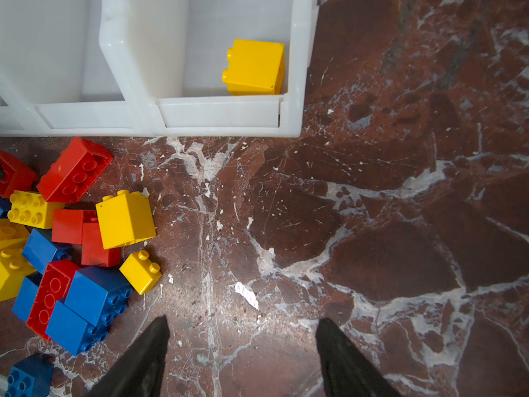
What lateral direction should the gripper take to retreat from the small yellow brick at (x=140, y=270)?
Answer:
Right
Considering only horizontal position, should the yellow lego at (x=125, y=215) be moved right or left to be centred in the frame?
Answer:
Right
Answer left or right: which side of the blue brick at (x=100, y=290) is the hand on in the photo?
Answer:
Right
To get the yellow lego at (x=125, y=215) onto the blue brick at (x=100, y=290), is the required image direction down or up?
Answer:
Down
